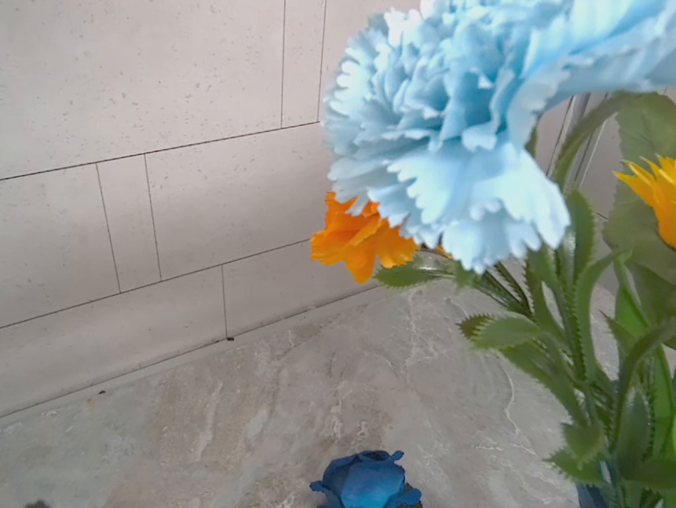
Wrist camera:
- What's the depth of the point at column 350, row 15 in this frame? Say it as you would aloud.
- Forty-two centimetres.
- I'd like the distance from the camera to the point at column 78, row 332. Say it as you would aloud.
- Forty-six centimetres.
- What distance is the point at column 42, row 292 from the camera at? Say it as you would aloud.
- Forty-three centimetres.
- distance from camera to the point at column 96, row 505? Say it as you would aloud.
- Thirty-nine centimetres.
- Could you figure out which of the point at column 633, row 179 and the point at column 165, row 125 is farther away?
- The point at column 165, row 125.
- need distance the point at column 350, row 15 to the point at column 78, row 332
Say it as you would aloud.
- Thirty-five centimetres.
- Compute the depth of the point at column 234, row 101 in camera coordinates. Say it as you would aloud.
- Forty-two centimetres.
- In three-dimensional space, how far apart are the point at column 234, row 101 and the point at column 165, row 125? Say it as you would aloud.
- Six centimetres.
